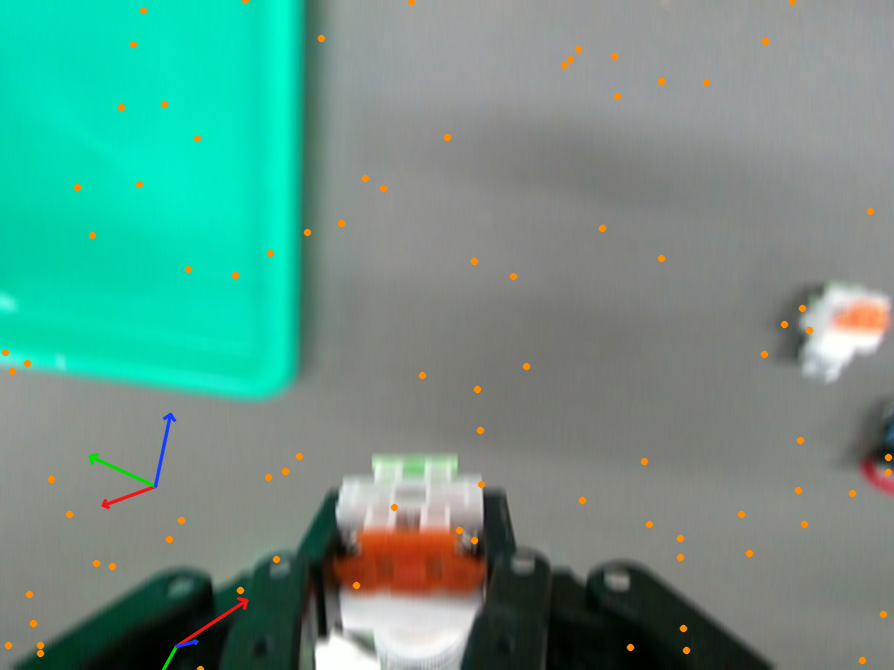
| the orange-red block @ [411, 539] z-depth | 5 inches |
